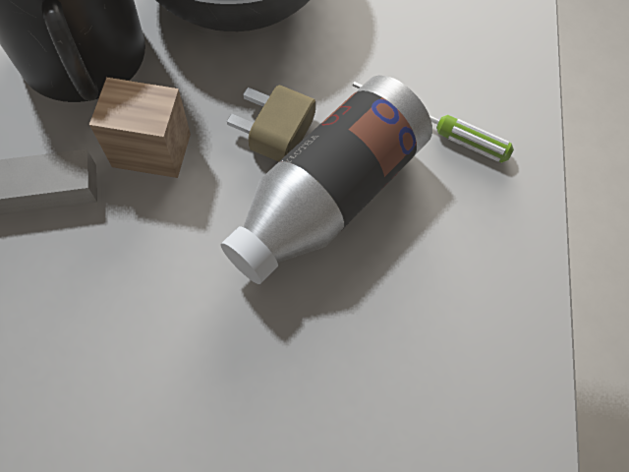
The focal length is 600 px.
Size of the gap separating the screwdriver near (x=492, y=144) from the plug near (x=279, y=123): 0.031 metres
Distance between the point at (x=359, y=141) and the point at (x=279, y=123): 0.060 metres
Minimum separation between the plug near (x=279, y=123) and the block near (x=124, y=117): 0.024 metres
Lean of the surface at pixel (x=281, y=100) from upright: 90°
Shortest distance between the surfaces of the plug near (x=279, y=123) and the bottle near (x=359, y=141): 0.007 metres
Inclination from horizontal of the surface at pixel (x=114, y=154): 90°
